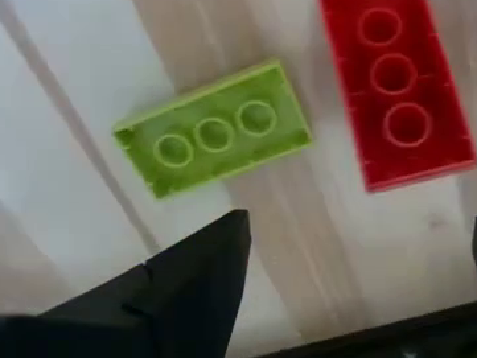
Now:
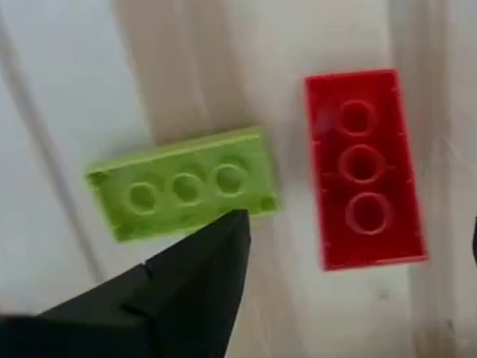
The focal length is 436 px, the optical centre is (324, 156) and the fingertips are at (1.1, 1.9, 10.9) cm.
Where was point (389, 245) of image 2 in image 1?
[433, 153]
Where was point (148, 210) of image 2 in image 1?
[180, 162]
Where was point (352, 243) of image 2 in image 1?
[394, 158]
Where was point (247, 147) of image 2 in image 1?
[269, 79]
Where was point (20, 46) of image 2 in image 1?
[24, 14]
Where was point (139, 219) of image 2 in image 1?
[173, 173]
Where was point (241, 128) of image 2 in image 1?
[260, 61]
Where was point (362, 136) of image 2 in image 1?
[389, 45]
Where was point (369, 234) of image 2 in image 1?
[412, 146]
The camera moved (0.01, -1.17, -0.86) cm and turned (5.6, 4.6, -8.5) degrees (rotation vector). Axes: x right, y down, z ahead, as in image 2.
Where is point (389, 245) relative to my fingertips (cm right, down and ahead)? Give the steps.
Same point in image 1: (433, 153)
Lens distortion: small
With the camera's turn undone = (433, 153) rotated by (-5.6, -4.6, 8.5) degrees = (393, 209)
Disparity in y = 209 - 245 = -36 px
Pixels from centre = 209 - 156 = 53 px
Depth = (focal length * move down - pixels from centre * move ahead) / disparity = (436 * (-1.17) - 53 * (-0.86)) / (-36) = (-510.12 - (-45.58)) / (-36) = -464.54 / (-36) = 12.9 cm
Right of the camera = (x - centre x) * depth / focal length = (389 - 324) * 12.9 / 436 = 1.9 cm
Down from the camera = (y - centre y) * depth / focal length = (245 - 156) * 12.9 / 436 = 2.6 cm
From the fingertips = (right, down, depth) - fingertips = (1.9, 2.6, 12.9) - (1.1, 1.9, 10.9) = (0.8, 0.7, 2.0) cm
Between the fingers? no
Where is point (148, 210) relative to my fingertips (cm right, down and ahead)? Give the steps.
Same point in image 1: (180, 162)
Lens distortion: small
With the camera's turn undone = (180, 162) rotated by (-5.6, -4.6, 8.5) degrees = (137, 181)
Disparity in y = 181 - 210 = -29 px
Pixels from centre = 181 - 156 = 25 px
Depth = (focal length * move down - pixels from centre * move ahead) / disparity = (436 * (-1.17) - 25 * (-0.86)) / (-29) = (-510.12 - (-21.5)) / (-29) = -488.62 / (-29) = 16.8 cm
Right of the camera = (x - centre x) * depth / focal length = (148 - 324) * 16.8 / 436 = -6.8 cm
Down from the camera = (y - centre y) * depth / focal length = (210 - 156) * 16.8 / 436 = 2.1 cm
From the fingertips = (right, down, depth) - fingertips = (-6.8, 2.1, 16.8) - (1.1, 1.9, 10.9) = (-7.9, 0.2, 5.9) cm
Between the fingers? no
